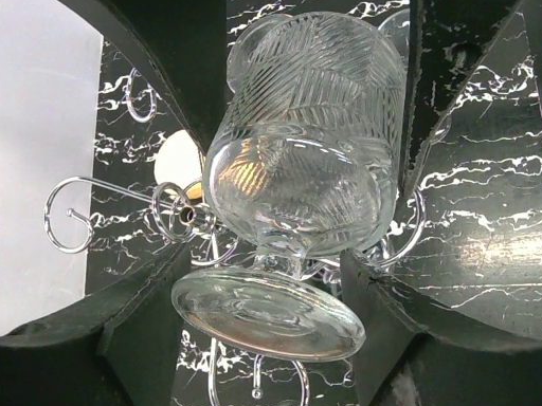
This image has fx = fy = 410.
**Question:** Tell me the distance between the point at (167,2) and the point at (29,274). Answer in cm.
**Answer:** 59.8

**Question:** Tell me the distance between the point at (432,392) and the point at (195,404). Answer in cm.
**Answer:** 59.8

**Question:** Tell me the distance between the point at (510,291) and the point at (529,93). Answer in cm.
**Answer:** 23.7

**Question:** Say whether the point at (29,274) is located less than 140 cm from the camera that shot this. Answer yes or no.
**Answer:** Yes

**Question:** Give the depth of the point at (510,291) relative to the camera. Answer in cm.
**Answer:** 46.2

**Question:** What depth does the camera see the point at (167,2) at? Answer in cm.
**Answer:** 15.0

